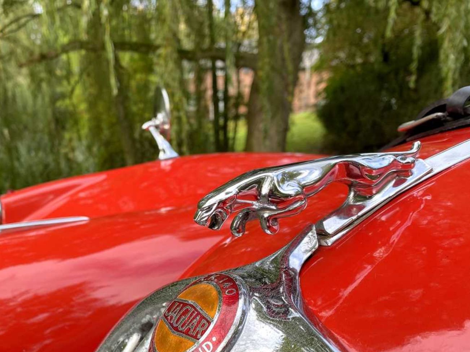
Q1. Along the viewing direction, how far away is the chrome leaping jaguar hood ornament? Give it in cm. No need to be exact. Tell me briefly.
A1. I'd say 45 cm.

